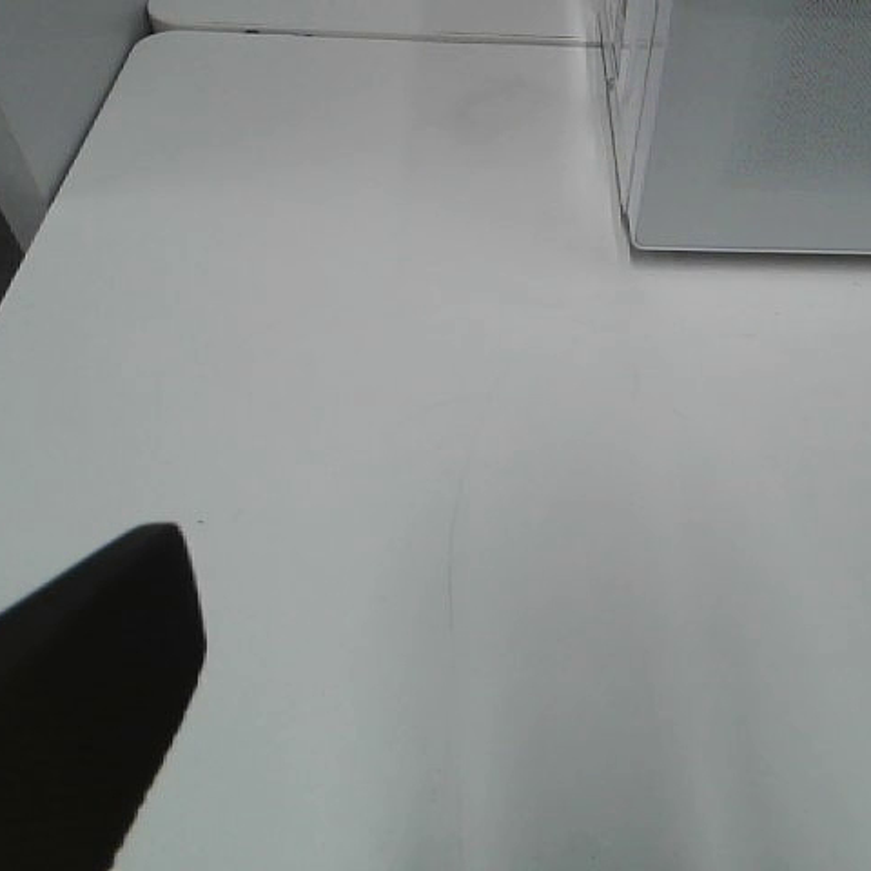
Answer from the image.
how much do we shift the wrist sideways to center the fingers on the microwave at (784,126)
Give it in inches. Tell me briefly. Close to 4.9 inches right.
What forward distance along the gripper's axis separates the fingertips from the microwave at (784,126) in inches? Tell me briefly. It's 14.8 inches.
